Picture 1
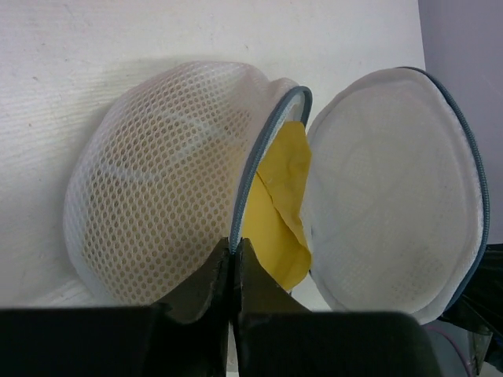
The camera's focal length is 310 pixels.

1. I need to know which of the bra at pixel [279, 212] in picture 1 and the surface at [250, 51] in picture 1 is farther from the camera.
the surface at [250, 51] in picture 1
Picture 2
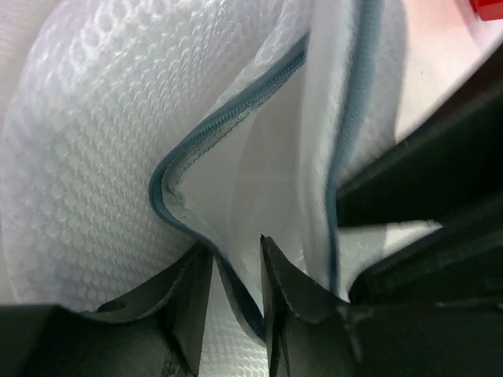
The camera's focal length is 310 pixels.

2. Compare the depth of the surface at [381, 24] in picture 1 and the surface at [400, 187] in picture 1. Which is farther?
the surface at [381, 24] in picture 1
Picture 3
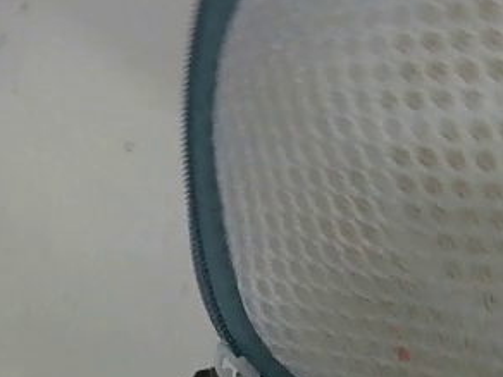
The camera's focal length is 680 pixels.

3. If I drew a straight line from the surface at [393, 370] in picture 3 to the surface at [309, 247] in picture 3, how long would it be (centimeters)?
about 2.9 cm
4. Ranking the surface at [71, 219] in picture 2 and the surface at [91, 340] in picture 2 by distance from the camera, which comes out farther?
the surface at [71, 219] in picture 2
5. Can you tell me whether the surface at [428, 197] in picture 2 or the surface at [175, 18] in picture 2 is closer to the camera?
the surface at [428, 197] in picture 2
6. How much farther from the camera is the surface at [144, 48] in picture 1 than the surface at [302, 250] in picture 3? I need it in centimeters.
9.0 cm
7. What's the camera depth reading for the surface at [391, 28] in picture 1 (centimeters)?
about 48.1 cm
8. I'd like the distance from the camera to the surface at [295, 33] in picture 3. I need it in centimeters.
about 12.7 cm
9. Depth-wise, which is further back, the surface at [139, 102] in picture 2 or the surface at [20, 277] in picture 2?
the surface at [139, 102] in picture 2
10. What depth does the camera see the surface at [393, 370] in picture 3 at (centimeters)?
about 12.7 cm
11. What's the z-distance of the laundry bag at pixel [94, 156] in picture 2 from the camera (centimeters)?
about 11.2 cm
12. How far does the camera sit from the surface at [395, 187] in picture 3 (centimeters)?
about 12.3 cm
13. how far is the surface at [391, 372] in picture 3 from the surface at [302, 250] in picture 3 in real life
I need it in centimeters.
about 2.9 cm
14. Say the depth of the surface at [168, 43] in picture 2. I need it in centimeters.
about 12.7 cm
